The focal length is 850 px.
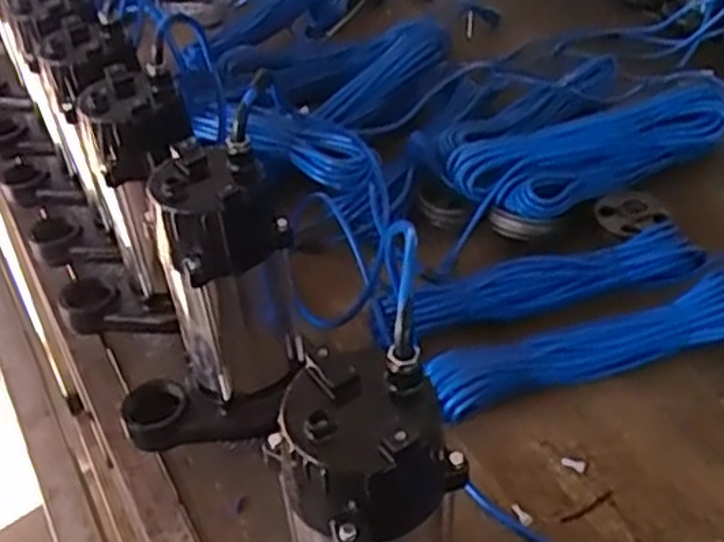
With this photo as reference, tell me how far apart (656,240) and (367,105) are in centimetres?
43.6

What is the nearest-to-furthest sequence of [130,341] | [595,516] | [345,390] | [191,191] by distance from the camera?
1. [345,390]
2. [191,191]
3. [595,516]
4. [130,341]

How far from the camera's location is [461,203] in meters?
1.03

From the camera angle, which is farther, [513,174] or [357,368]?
[513,174]

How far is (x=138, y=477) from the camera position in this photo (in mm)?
758

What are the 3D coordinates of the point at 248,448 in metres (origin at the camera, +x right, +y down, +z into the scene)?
(-0.102, 0.161, 0.769)

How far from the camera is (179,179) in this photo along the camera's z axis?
0.63 meters

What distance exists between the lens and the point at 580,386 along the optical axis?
800 mm

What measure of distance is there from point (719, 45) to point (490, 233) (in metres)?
0.60

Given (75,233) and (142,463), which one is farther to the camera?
(75,233)

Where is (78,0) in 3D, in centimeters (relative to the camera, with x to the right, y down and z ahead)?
(-31.2, -29.8, 94.5)

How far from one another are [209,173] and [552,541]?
402mm

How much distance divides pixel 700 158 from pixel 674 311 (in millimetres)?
339

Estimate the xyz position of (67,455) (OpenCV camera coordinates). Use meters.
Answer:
(-0.266, 0.167, 0.776)

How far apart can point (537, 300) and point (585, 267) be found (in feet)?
0.23

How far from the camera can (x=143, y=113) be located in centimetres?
73.8

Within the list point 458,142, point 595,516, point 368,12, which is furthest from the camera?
point 368,12

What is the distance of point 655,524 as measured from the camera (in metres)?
0.69

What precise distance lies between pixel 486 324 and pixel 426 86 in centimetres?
44.6

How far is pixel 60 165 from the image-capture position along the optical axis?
1073 millimetres

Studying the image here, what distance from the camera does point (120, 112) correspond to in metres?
0.74

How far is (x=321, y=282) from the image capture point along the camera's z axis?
95.1cm

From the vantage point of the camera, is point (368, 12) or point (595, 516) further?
point (368, 12)
